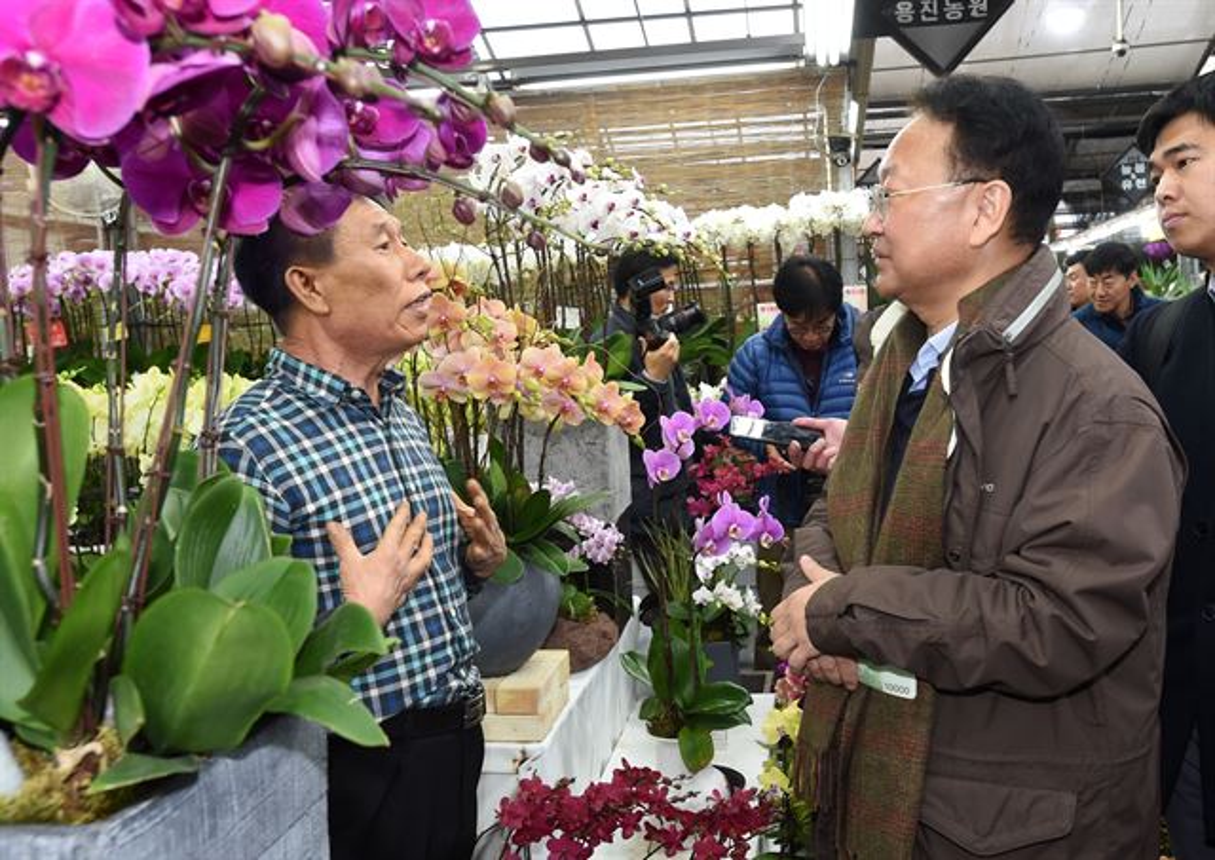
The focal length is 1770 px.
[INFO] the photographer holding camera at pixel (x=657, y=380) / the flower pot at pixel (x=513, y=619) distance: 3.8 ft.
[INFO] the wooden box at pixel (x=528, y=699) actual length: 0.6 ft.
